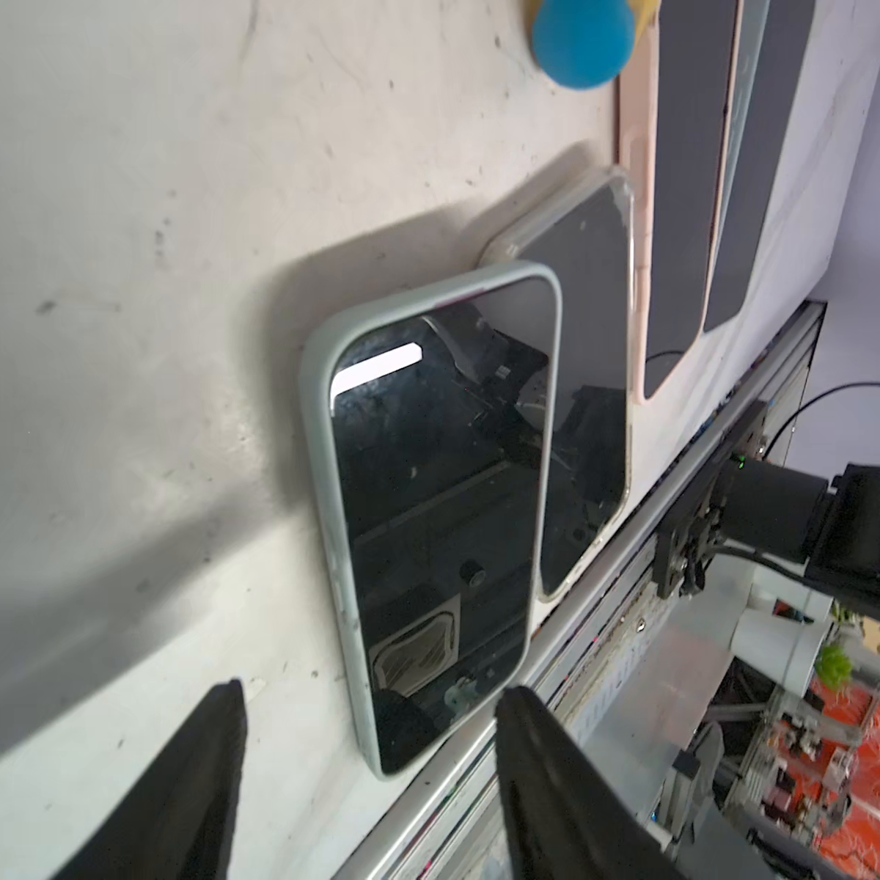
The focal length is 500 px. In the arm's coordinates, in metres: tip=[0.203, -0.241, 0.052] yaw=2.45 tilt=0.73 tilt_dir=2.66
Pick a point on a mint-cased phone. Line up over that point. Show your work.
Mint-cased phone: pixel (432, 517)
Where the gripper would land: (274, 608)
Offset right in the picture ≈ 0.042 m
Offset up in the picture ≈ 0.015 m
Picture right, in the arm's axes = (cos(yaw), sin(yaw)) = (cos(2.45), sin(2.45)) = (-0.770, 0.638)
Picture up, in the arm's axes = (-sin(yaw), cos(yaw)) = (-0.638, -0.770)
Move = offset right × picture right + offset up × picture up = 0.042 × (-0.770, 0.638) + 0.015 × (-0.638, -0.770) = (-0.042, 0.015) m
Target = tip + move = (0.203, -0.241) + (-0.042, 0.015) = (0.161, -0.226) m
Distance to move = √((-0.042)² + 0.015²) = 0.045 m
Already lined up (within 0.02 m)? 0.045 ≥ 0.02, so no
